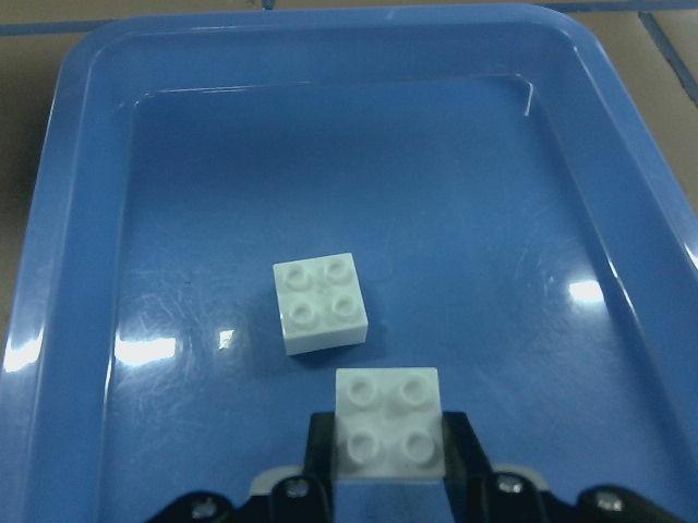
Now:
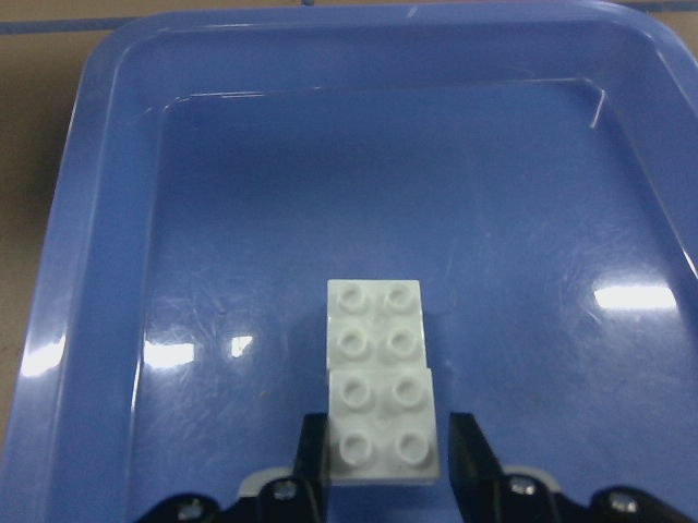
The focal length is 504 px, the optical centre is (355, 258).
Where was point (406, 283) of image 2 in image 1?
[341, 257]
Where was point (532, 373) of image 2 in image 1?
[456, 329]
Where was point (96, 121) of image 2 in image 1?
[73, 115]
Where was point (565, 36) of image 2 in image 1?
[496, 35]
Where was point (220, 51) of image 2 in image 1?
[185, 52]
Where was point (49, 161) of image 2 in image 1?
[31, 153]
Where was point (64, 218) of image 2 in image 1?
[46, 200]
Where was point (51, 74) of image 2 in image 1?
[32, 73]
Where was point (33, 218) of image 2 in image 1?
[18, 203]
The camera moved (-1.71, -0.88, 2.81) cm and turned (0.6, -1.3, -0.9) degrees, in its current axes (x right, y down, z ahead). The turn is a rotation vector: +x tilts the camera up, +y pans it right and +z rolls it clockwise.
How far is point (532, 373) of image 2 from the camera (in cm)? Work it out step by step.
Match in image 1: (456, 329)
Lens distortion: small
Without the rotation = (456, 329) rotated by (-0.6, 1.3, 0.9) degrees = (467, 336)
Parallax in x = 467 - 532 = -65 px
Pixels from centre = 467 - 355 = 112 px
Depth = (focal length · move right - pixels from centre · move ahead) / parallax = (504 · (-1.71) - 112 · 2.81) / (-65) = (-861.84 - 314.72) / (-65) = -1176.56 / (-65) = 18.1 cm
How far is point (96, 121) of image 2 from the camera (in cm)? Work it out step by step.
Match in image 1: (73, 115)
Lens distortion: small
Without the rotation = (73, 115) rotated by (-0.6, 1.3, 0.9) degrees = (91, 118)
Parallax in x = 91 - 96 = -5 px, too small to triangulate
Estimated depth ≈ 19.4 cm
